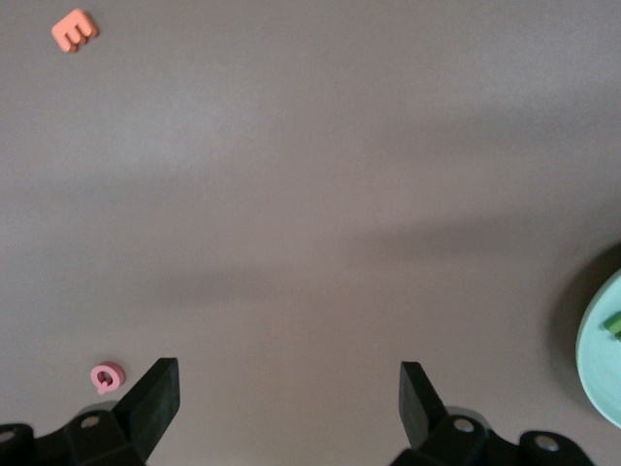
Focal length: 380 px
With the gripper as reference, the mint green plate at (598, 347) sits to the right.
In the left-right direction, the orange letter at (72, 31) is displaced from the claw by 18.5 cm to the left.
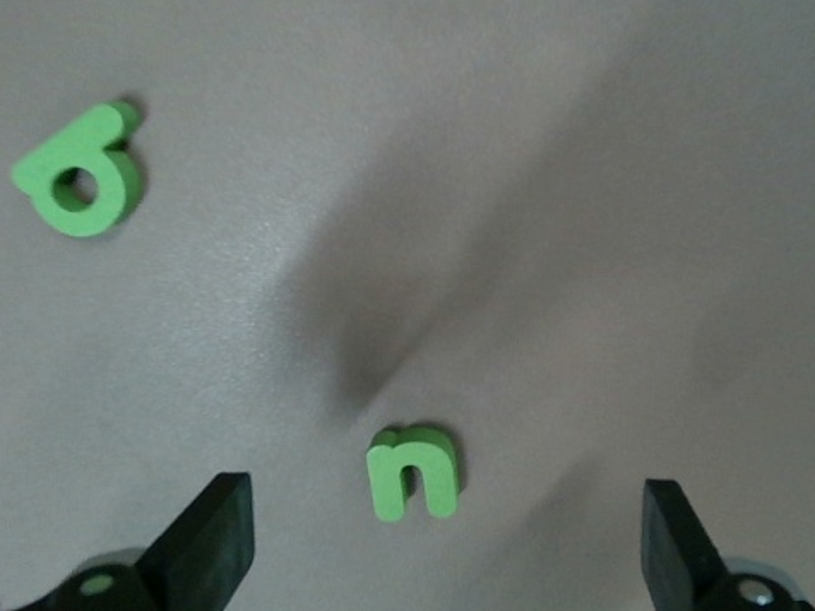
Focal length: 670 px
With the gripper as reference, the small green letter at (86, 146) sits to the left.
